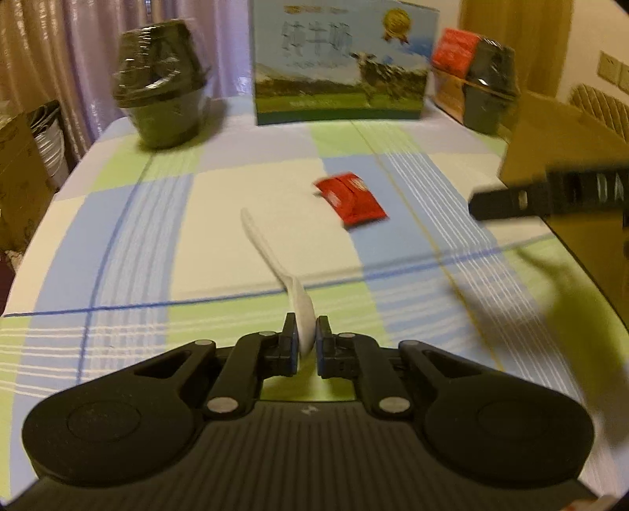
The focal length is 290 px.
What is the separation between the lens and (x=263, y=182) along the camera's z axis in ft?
0.962

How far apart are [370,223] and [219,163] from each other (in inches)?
7.35

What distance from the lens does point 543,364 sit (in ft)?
0.507

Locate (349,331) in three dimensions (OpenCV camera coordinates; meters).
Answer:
(0.025, 0.052, 0.183)

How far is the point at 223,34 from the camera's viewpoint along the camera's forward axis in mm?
975

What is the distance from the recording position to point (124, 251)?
22.2 cm

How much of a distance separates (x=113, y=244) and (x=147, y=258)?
49 mm

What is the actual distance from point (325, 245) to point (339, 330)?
7.5 cm

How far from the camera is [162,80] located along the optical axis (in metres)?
0.267

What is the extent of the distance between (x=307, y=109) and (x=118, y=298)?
34.2 centimetres

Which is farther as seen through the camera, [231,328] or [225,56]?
[225,56]

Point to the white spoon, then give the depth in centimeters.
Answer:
[275, 267], 21.7 centimeters

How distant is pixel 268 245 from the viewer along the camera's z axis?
0.232m

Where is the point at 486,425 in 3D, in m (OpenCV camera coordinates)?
(0.038, 0.038, 0.046)

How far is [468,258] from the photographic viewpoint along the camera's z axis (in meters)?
0.228

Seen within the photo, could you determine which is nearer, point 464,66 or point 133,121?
point 133,121

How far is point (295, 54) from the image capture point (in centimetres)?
32.3
